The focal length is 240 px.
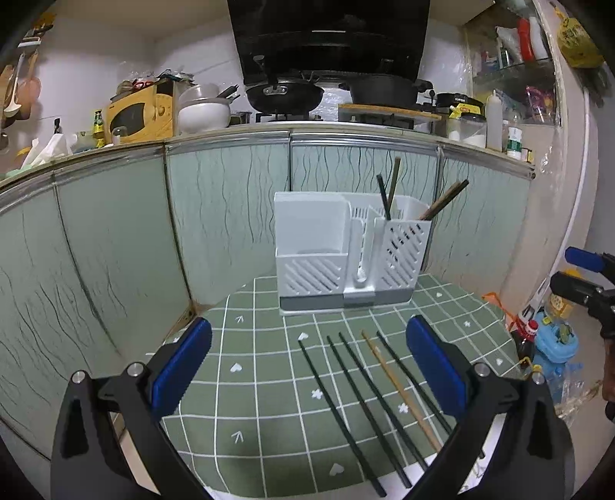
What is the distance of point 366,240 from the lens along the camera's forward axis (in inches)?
13.33

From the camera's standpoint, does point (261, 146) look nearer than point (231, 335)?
No

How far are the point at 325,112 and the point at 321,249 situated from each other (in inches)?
40.27

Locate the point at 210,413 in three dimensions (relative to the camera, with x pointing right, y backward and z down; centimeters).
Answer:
(-11.2, -21.2, 18.3)

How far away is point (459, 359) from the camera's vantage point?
6.9cm

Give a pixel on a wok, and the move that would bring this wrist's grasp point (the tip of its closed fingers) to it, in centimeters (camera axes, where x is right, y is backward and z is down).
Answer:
(284, 94), offset (-8.4, -58.6, -61.9)

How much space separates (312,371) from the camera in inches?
11.02

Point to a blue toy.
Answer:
[554, 346]

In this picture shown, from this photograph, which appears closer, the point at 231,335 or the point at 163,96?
the point at 231,335

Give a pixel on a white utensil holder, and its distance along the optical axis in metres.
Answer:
(348, 257), 0.350 metres

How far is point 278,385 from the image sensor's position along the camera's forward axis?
0.261 m

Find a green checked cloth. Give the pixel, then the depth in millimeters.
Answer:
(269, 403), 236 millimeters

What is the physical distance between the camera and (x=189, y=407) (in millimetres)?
213

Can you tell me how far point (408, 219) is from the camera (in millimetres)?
394

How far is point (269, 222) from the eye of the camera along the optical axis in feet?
2.450

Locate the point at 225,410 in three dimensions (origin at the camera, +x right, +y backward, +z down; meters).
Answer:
(-0.095, -0.220, 0.180)

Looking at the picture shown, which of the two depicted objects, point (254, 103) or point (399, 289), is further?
point (254, 103)

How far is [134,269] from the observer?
0.593 meters

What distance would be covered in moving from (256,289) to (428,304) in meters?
0.336

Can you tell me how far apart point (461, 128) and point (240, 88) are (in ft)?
3.618

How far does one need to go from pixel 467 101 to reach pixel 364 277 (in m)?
0.990
